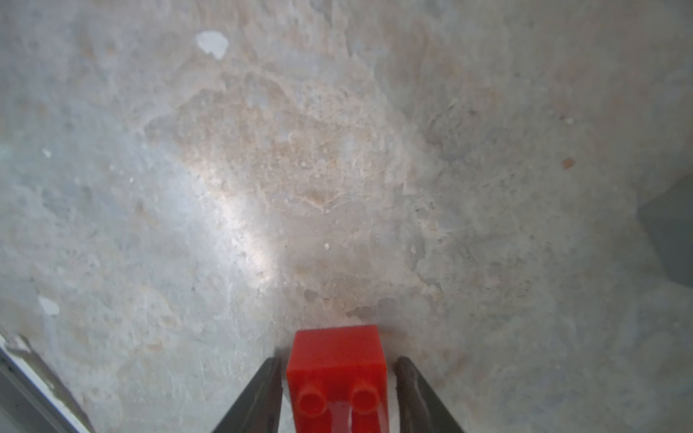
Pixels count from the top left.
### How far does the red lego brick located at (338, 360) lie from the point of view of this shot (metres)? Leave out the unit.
0.077

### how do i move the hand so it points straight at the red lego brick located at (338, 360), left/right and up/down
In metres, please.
right by 0.000, up by 0.019

